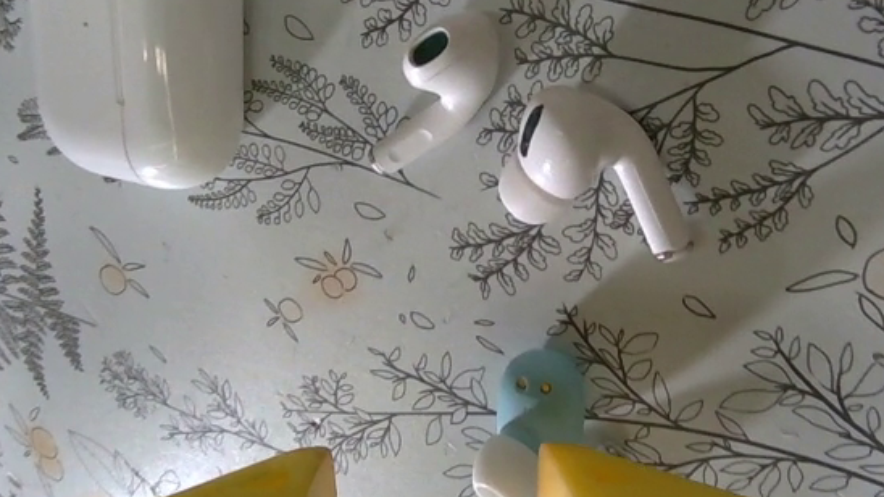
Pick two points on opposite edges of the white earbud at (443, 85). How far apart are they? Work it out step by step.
Real size: about 2.5 cm
Edge pixels: (421, 154), (468, 13)
Size in the image = sqrt((468 - 421)^2 + (154 - 13)^2) = 149 px
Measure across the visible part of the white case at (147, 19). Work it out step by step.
Real size: about 4.0 cm
Edge pixels: (33, 19), (241, 19)
Size in the image = 241 - 33 = 208 px
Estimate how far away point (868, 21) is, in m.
0.09
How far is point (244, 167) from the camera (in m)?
0.13
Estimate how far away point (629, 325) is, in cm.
10.8
